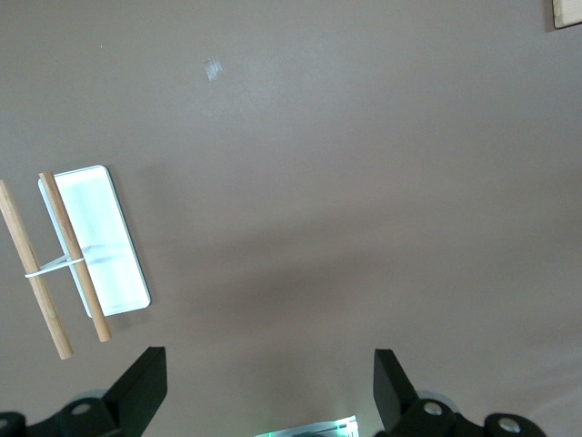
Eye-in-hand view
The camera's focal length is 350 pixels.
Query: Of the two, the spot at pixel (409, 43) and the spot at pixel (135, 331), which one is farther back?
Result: the spot at pixel (135, 331)
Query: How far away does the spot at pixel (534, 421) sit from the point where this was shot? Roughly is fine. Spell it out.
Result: sixty-eight centimetres
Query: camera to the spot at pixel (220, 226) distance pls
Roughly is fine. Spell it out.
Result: fifty-seven centimetres
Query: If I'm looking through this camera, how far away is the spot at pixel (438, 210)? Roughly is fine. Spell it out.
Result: fifty-eight centimetres
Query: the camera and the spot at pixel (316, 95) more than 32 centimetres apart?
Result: yes
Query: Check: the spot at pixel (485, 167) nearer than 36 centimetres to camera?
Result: no
